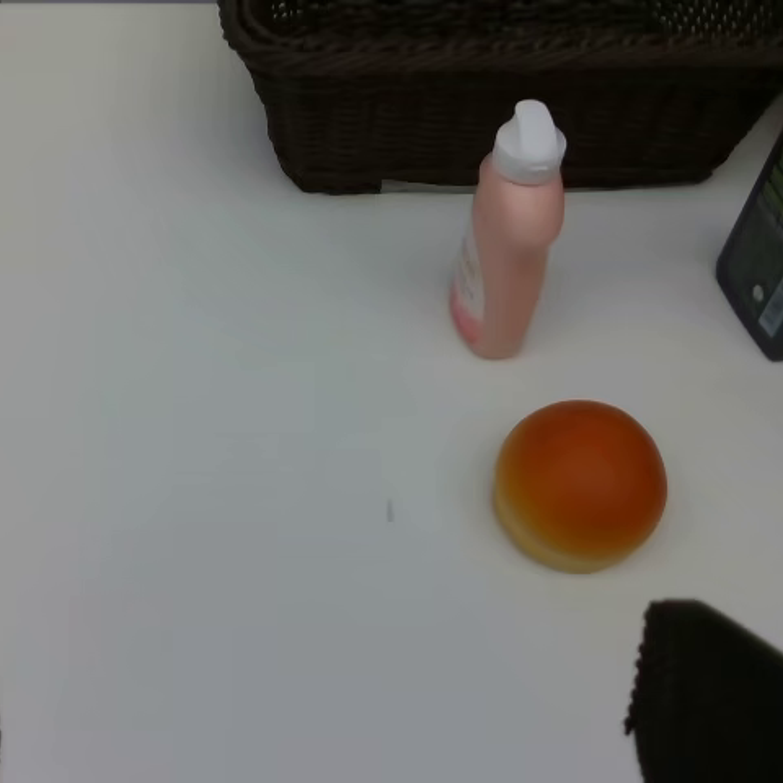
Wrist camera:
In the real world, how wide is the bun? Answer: I'd put it at 6.7 cm.
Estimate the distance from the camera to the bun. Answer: It's roughly 38.5 cm from the lens.
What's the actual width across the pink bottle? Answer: Somewhere near 3.7 cm.
